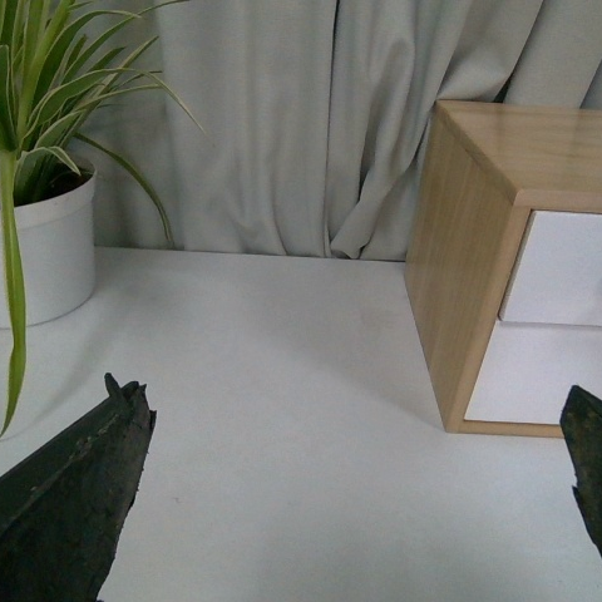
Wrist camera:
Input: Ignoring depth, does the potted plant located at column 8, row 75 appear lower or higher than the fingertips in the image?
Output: higher
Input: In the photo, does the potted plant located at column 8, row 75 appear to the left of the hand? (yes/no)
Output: yes
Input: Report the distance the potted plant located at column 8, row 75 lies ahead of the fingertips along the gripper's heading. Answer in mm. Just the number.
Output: 326
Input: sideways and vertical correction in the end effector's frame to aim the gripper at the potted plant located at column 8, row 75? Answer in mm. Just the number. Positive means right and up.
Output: [-230, 32]
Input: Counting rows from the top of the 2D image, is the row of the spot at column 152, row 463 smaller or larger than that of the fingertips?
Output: larger
